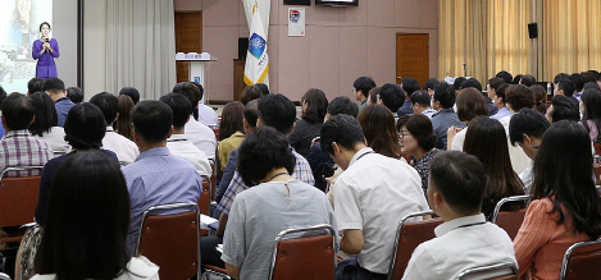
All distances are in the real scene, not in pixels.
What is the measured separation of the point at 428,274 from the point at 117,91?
12695 millimetres

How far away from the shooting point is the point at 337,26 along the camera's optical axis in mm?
16214

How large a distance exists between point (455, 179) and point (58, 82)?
255 inches

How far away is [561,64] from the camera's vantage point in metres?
16.3

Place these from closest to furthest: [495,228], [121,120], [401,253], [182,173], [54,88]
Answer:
[495,228], [401,253], [182,173], [121,120], [54,88]

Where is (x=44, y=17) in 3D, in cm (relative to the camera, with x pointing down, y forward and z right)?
(-194, 1431, -404)

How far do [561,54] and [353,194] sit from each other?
1306 cm

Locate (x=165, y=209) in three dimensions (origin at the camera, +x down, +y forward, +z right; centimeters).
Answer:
(32, 424, -63)

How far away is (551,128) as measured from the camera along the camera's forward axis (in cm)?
361

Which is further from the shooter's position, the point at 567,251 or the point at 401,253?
the point at 401,253

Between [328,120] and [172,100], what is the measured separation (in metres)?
1.47

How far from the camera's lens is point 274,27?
15.3 m

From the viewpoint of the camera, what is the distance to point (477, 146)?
458 cm

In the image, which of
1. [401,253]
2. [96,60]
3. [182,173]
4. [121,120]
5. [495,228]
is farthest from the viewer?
[96,60]

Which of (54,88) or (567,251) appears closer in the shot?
(567,251)

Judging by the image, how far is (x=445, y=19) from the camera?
58.2ft

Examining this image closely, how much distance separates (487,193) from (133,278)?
2411 millimetres

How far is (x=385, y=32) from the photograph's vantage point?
16982 millimetres

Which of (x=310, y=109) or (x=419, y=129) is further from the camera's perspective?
(x=310, y=109)

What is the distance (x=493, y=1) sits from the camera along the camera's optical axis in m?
17.1

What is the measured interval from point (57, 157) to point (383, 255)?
1.94 metres

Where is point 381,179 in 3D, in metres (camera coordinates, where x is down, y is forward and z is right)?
(0.19, 4.23, 0.38)

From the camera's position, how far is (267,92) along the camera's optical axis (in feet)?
28.0
